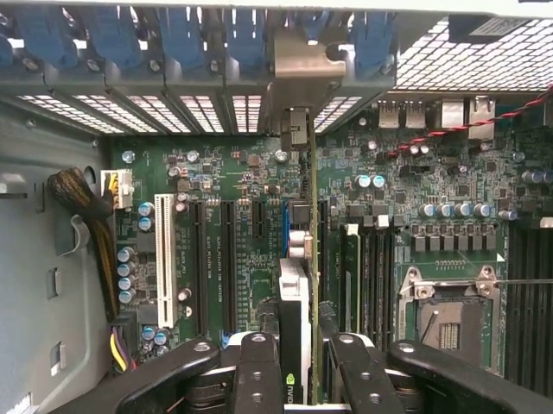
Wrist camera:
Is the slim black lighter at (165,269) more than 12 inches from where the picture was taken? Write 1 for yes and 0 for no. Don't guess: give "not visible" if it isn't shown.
not visible

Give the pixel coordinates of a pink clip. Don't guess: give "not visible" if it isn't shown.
not visible

